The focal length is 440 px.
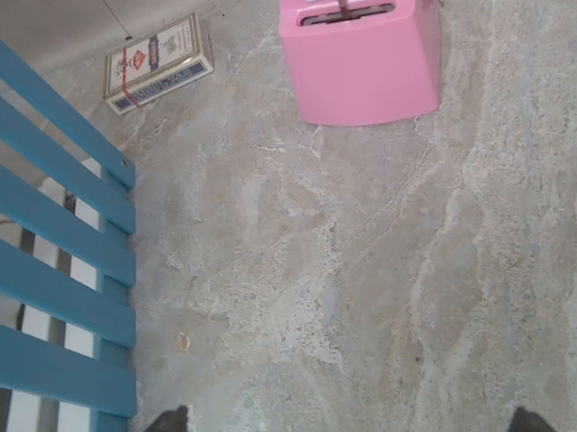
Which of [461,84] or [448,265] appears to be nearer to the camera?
[448,265]

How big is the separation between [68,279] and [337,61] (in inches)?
7.02

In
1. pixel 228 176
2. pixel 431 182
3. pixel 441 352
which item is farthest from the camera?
pixel 228 176

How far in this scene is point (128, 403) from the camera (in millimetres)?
253

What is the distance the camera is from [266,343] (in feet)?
0.79

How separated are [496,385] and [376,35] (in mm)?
171

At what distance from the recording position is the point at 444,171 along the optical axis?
0.24 m

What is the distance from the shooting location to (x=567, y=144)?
21.9cm

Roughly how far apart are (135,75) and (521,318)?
0.33 m

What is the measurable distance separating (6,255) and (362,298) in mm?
164

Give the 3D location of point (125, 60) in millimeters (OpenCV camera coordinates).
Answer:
(-135, -125, 386)

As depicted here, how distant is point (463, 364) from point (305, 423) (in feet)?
0.26

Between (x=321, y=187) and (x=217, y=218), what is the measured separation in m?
0.07

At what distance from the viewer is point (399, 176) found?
0.831ft

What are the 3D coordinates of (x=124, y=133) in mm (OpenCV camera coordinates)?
(-129, -64, 373)

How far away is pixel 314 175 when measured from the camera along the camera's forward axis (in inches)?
10.93

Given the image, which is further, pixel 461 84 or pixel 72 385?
pixel 461 84

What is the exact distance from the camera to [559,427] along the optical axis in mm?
171

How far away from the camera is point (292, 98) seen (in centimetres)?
31.8

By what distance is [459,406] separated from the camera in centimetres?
18.9

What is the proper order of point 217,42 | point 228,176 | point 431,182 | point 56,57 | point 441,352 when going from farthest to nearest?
point 56,57, point 217,42, point 228,176, point 431,182, point 441,352

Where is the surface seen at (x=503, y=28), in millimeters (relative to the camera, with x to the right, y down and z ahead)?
(147, -119, 271)

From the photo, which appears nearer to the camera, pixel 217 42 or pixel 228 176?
pixel 228 176
